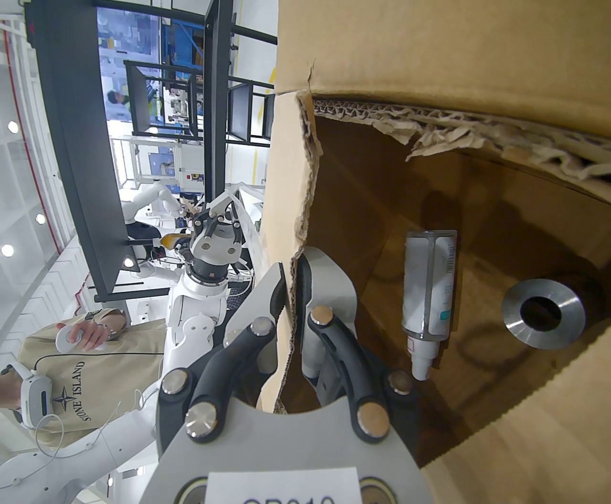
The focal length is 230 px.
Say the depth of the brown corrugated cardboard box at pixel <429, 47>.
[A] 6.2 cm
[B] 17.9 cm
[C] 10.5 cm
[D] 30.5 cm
[A]
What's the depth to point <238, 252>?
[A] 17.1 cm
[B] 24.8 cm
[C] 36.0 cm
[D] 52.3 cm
[C]
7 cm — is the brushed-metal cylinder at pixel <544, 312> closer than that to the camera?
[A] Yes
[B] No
[B]
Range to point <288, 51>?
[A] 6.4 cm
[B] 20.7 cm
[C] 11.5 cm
[C]
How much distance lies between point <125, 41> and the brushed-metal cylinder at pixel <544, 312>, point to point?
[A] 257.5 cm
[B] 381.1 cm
[B]
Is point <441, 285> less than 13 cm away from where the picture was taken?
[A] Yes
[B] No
[B]
